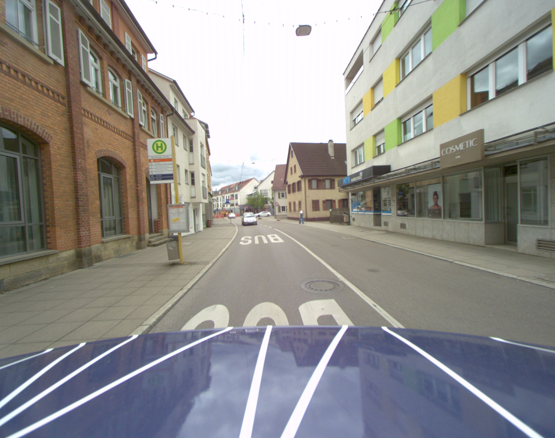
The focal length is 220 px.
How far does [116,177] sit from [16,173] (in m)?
4.00

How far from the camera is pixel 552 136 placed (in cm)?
492

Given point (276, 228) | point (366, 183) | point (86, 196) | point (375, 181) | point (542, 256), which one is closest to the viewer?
point (542, 256)

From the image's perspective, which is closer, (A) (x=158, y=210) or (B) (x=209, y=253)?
(B) (x=209, y=253)

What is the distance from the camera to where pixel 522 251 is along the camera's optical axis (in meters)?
6.29

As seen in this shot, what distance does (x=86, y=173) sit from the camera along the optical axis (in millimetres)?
6971

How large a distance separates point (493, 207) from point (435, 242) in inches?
87.7

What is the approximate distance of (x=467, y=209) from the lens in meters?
26.6

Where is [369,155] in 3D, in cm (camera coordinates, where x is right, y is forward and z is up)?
(602, 1483, 416)

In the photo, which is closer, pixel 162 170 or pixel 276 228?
pixel 162 170

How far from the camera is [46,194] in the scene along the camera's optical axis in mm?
5625

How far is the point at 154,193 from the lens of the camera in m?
12.6

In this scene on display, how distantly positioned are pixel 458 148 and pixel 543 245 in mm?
3141

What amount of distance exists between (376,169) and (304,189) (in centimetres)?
1636

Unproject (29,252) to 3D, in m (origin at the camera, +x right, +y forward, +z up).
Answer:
(-6.48, 5.63, -0.88)

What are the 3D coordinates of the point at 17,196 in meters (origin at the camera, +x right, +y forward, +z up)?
(-6.15, 5.06, 0.53)

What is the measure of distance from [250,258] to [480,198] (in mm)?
8178

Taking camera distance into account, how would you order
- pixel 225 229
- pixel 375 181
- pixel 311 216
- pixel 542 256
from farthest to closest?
pixel 311 216 > pixel 225 229 > pixel 375 181 > pixel 542 256

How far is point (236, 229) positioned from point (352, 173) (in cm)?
1206

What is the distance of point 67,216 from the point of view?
6183 mm

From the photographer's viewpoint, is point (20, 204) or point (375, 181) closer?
point (20, 204)

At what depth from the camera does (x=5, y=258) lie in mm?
5127

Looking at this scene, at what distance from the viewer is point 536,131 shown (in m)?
5.73
